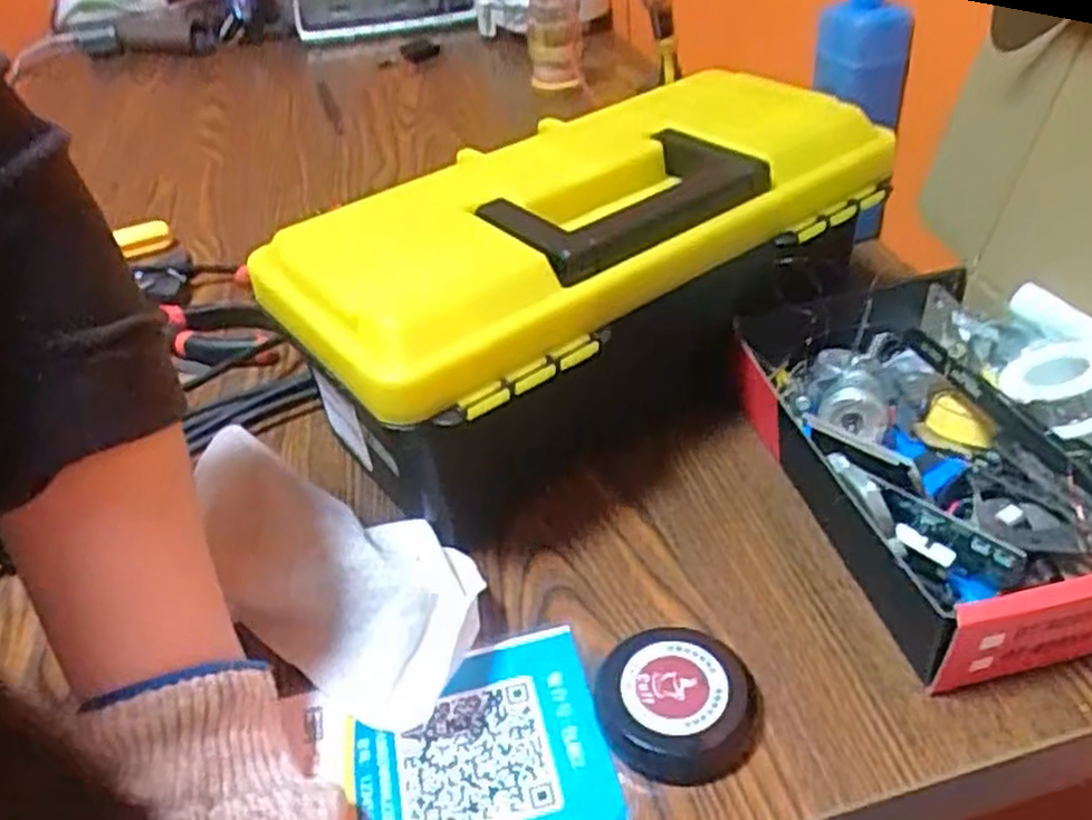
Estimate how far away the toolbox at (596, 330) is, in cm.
42.7
